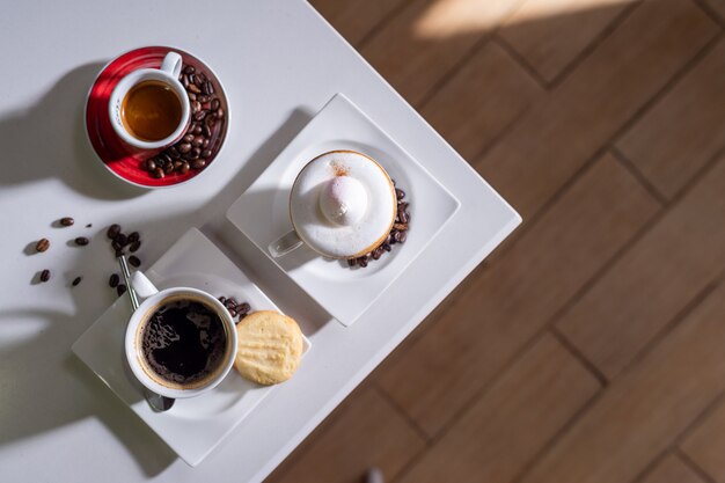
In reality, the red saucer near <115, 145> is 0.121 m wide.
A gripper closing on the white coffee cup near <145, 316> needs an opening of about 0.091 m.
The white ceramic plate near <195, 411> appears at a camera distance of 0.944 m.
